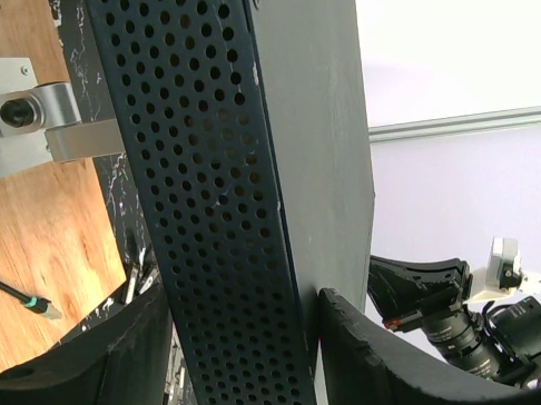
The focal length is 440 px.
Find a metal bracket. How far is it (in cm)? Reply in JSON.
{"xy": [23, 124], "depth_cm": 36.0}
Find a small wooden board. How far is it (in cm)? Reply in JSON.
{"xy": [31, 228], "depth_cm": 41.3}
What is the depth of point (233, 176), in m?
0.111
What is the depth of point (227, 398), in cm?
14.4
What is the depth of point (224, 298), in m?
0.127
